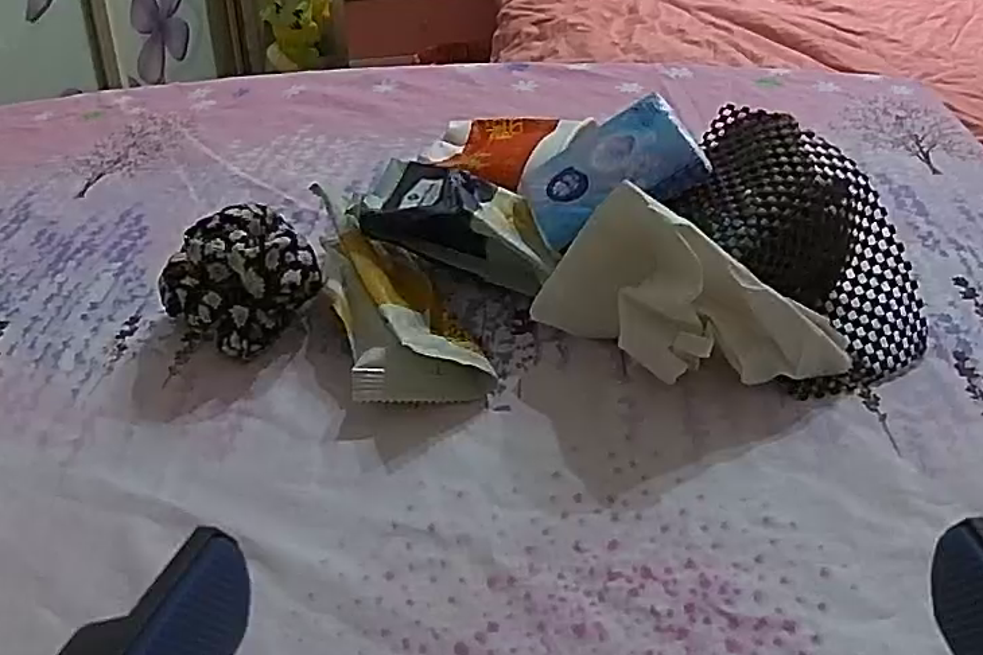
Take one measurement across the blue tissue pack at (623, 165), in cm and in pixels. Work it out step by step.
True size ~ 7.3 cm
Opposite edges: (532, 212), (689, 132)
Size in the image = sqrt((689 - 532)**2 + (212 - 132)**2) = 176 px
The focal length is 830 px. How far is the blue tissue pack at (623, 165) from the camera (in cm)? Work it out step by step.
Depth = focal length * true size / size in the image = 830 * 7.3 / 176 = 34.4 cm
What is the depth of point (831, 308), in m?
0.331
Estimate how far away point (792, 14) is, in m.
1.710
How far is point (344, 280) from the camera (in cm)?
33.4
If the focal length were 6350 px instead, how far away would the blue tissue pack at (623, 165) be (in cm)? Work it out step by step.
Depth = focal length * true size / size in the image = 6350 * 7.3 / 176 = 263.4 cm
